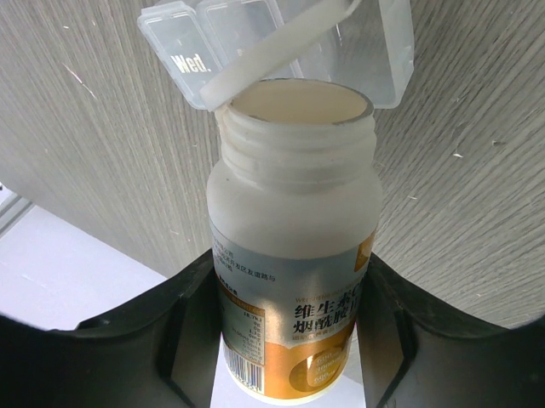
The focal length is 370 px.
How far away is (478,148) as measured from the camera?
12.6cm

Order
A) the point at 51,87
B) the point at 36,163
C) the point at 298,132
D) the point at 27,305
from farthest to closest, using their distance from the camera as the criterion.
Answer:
the point at 27,305
the point at 36,163
the point at 51,87
the point at 298,132

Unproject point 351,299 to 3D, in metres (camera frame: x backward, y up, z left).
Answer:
(-0.106, -0.028, -0.023)

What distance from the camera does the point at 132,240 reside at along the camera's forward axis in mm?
506

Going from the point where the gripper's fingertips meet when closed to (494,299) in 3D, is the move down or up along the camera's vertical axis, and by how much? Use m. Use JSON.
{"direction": "down", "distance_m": 0.035}

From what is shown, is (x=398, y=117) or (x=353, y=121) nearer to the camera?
(x=353, y=121)

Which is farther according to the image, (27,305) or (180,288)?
(27,305)

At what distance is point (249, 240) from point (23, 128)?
1.157 feet

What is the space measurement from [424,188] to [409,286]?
7.4cm

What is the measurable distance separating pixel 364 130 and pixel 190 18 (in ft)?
0.229

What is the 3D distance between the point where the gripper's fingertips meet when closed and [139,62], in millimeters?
119

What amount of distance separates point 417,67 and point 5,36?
9.58 inches

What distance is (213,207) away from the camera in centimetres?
9.6

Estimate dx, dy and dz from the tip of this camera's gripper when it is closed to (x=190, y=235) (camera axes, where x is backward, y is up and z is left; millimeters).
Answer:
(-219, -13, 86)

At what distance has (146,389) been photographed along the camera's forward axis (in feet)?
0.210

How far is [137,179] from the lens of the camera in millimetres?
314

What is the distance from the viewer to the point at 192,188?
275 millimetres

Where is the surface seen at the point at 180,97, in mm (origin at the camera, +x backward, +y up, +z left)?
(-190, 55, 47)

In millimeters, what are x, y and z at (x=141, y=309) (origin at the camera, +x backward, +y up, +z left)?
(-80, -23, 28)

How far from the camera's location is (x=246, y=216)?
88 millimetres

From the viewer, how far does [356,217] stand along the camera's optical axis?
8.8 cm

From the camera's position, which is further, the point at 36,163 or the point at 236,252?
the point at 36,163

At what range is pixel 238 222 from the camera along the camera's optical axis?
90 millimetres

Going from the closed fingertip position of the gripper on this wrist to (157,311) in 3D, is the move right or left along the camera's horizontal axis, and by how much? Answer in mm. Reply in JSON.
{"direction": "left", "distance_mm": 30}

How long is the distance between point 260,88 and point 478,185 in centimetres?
9.7

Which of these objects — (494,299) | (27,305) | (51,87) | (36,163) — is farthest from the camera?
(27,305)

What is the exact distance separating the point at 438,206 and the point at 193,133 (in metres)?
0.136
